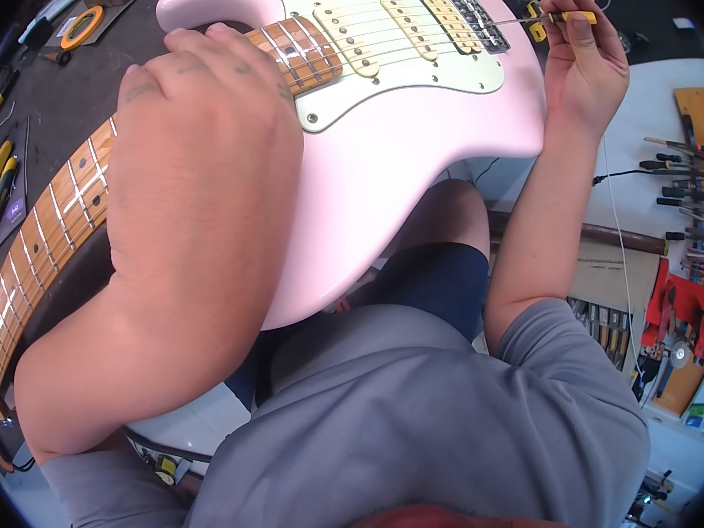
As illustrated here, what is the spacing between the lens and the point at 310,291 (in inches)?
6.01

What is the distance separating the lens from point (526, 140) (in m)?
0.20

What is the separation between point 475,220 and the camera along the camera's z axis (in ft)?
1.64

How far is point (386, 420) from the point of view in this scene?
183mm

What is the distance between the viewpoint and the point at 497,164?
3.128ft

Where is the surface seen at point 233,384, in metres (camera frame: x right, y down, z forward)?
(-0.202, 0.206, 0.396)

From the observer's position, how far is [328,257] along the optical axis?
15.3 centimetres

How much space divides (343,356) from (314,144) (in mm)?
247

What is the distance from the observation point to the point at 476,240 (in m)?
0.49

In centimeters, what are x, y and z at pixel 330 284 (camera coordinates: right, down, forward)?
(-1.3, 1.2, 15.7)

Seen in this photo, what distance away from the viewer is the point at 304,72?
121 millimetres

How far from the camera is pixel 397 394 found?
0.670ft

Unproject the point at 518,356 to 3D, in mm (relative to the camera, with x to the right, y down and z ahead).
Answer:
(166, 92, 221)
